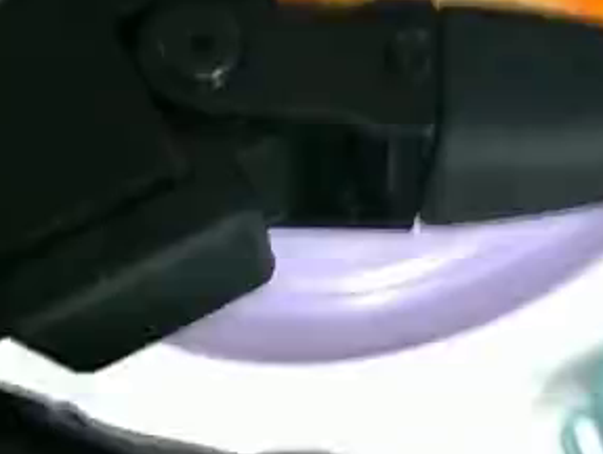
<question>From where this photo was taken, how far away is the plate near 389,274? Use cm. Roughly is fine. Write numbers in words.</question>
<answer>twenty-eight centimetres</answer>
